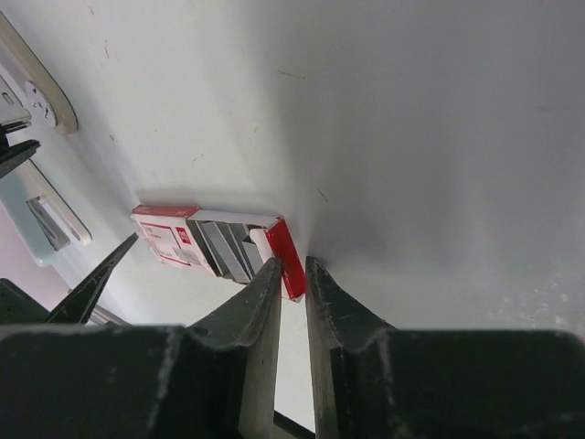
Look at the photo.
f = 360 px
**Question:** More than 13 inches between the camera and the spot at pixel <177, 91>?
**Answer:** No

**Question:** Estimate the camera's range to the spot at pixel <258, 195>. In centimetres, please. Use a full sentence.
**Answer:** The spot at pixel <258, 195> has a depth from the camera of 13.9 centimetres.

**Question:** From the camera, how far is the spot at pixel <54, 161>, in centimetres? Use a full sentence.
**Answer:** The estimated depth of the spot at pixel <54, 161> from the camera is 29.7 centimetres.

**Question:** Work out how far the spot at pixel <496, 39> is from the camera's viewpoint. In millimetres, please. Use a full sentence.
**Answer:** The estimated depth of the spot at pixel <496, 39> from the camera is 65 millimetres.

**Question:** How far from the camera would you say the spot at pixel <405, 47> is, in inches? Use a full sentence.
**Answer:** Looking through the camera, the spot at pixel <405, 47> is about 3.0 inches away.

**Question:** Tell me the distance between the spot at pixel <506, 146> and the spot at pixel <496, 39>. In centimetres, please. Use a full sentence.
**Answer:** Taking depth into account, the spot at pixel <506, 146> and the spot at pixel <496, 39> are 2.1 centimetres apart.

